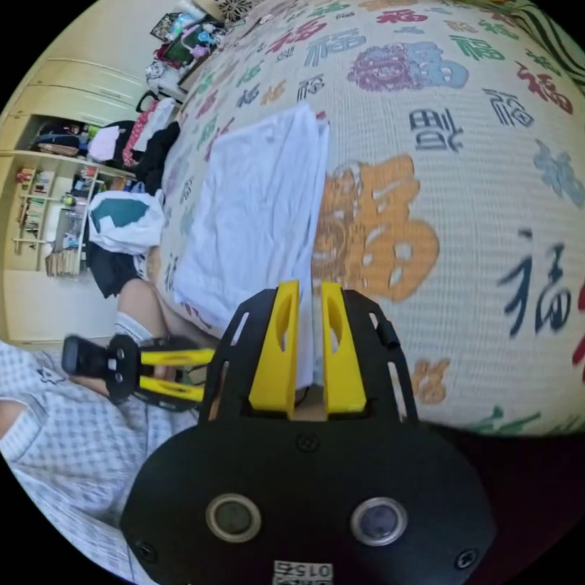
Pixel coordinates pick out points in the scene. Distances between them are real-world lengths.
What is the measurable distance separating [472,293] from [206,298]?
32.7 cm

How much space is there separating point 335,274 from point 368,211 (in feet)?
0.241

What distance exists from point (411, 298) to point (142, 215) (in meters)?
0.778

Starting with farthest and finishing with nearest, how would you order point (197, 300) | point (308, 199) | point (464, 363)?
point (197, 300), point (308, 199), point (464, 363)

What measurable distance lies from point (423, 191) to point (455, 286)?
3.71 inches

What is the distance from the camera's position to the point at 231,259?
0.260 metres

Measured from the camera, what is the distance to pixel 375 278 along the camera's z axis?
0.585 ft

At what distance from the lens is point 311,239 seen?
0.696 ft

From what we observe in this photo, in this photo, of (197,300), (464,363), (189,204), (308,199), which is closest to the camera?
(464,363)

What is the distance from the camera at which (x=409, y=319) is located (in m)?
0.160

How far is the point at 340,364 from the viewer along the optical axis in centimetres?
7.0

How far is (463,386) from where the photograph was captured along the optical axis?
0.128m

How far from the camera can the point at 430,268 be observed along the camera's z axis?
0.149 meters

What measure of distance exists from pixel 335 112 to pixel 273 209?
0.165m

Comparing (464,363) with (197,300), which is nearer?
(464,363)

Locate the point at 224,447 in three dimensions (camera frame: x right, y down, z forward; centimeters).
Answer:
(-2.0, 4.2, 4.4)

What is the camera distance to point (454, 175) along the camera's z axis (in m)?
0.129

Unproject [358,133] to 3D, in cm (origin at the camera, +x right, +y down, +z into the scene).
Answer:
(7.4, -18.7, 18.1)

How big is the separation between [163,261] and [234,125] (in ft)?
1.298

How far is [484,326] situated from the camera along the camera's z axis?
119mm

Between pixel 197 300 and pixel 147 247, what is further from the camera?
pixel 147 247

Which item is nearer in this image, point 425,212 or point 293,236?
point 425,212

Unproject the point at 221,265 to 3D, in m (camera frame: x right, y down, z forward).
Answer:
(-0.101, -0.038, 0.272)
